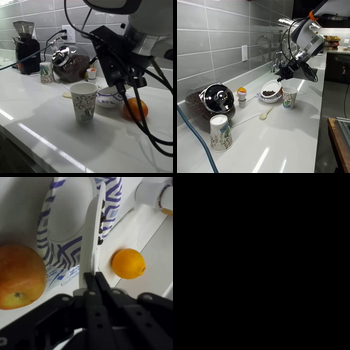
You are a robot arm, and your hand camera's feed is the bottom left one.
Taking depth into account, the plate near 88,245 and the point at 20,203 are eleven centimetres apart.
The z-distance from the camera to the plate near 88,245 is seventeen centimetres.
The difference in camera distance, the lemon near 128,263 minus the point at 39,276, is nineteen centimetres.
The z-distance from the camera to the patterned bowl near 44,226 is twenty-two centimetres.
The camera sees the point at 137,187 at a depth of thirty-eight centimetres.
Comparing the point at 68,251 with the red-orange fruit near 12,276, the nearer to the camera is the red-orange fruit near 12,276.
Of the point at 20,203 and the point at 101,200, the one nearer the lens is the point at 101,200.
